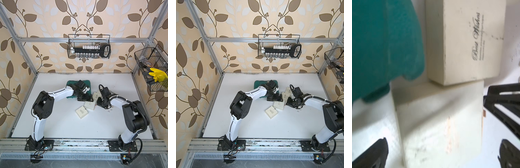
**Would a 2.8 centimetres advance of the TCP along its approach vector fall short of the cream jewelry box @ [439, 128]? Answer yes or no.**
No.

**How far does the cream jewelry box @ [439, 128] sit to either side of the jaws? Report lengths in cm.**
My estimate is 0.3 centimetres to the left.

